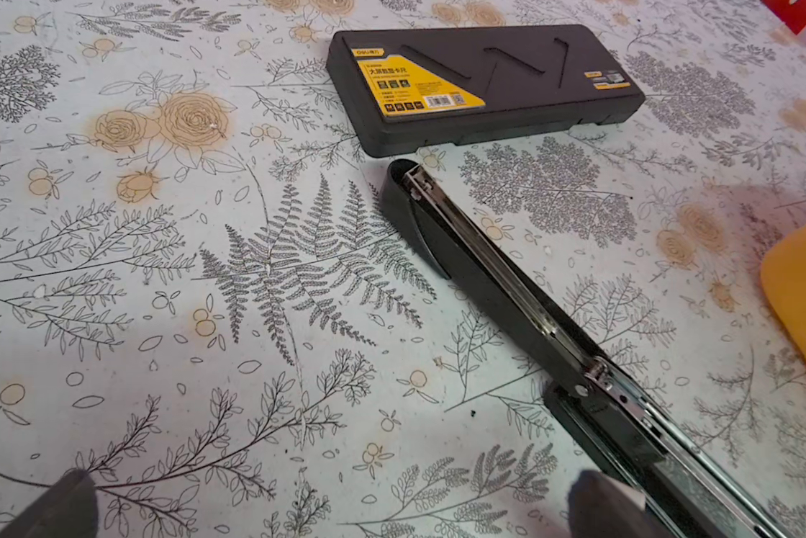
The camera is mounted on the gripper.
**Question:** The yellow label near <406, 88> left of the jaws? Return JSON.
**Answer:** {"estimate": false}

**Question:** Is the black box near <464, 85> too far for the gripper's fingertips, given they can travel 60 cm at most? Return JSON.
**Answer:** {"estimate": false}

